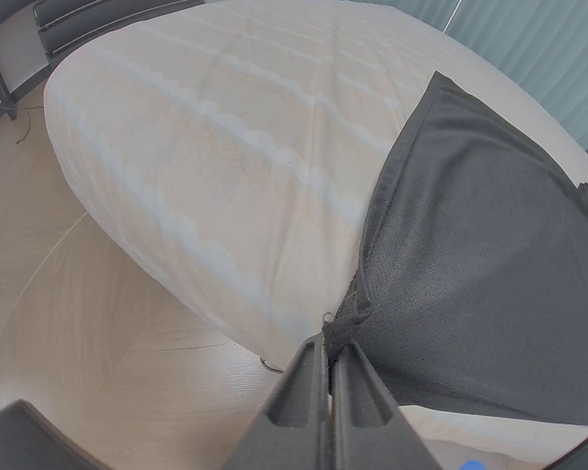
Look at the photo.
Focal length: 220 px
(1) What distance is the spot at (144, 174) from the camera at?
Solution: 130 mm
(2) Q: distance between the spot at (207, 395) and the spot at (147, 108)?
Solution: 539 mm
(3) Tell me how far into the scene the spot at (147, 108) sits, measured from the camera.
Solution: 149 mm
(4) Say how far the spot at (317, 254) is from the spot at (431, 237).
Solution: 78 mm
(5) Is the spot at (207, 395) nearer the camera than the spot at (317, 254), or is it the reverse?
Solution: the spot at (317, 254)
(6) Give me the depth of the spot at (491, 268).
Solution: 118 mm
(7) I'd like the distance from the camera to the spot at (431, 237).
Solution: 128 mm
